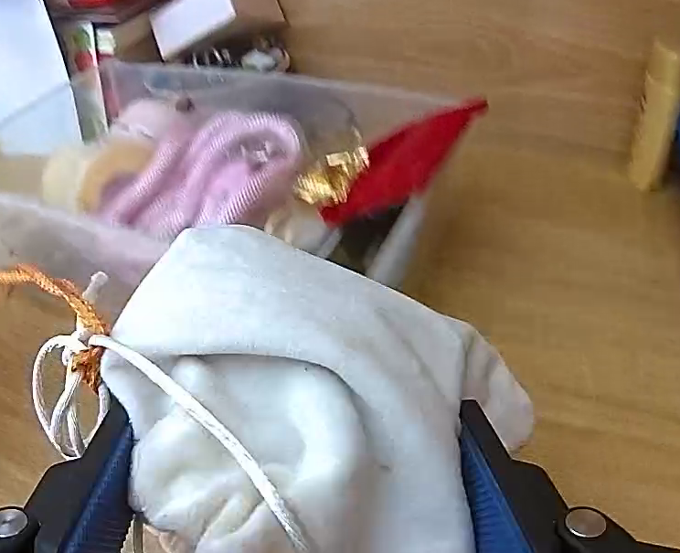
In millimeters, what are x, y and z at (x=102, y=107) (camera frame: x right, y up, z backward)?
(-166, 120, -363)

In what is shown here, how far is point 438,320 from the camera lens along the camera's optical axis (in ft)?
0.382

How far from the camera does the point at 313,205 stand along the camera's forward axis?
0.264m

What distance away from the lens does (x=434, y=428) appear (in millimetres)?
99

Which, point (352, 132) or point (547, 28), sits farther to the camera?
point (547, 28)

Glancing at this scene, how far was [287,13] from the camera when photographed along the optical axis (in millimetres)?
408

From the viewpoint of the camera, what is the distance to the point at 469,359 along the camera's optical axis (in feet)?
0.388

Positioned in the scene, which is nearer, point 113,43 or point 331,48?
point 113,43

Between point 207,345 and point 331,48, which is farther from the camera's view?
point 331,48

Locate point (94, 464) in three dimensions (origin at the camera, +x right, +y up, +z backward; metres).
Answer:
(-0.041, -0.032, -0.085)

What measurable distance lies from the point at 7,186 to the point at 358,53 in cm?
27.1

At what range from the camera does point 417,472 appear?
9.4 centimetres

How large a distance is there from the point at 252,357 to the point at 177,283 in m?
0.024

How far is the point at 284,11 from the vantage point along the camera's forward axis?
0.408m

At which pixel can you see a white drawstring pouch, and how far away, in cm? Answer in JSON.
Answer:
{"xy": [302, 451], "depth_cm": 9.0}

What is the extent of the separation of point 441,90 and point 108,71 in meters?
0.245

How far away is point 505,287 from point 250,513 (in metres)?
0.224

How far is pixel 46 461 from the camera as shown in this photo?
8.12 inches
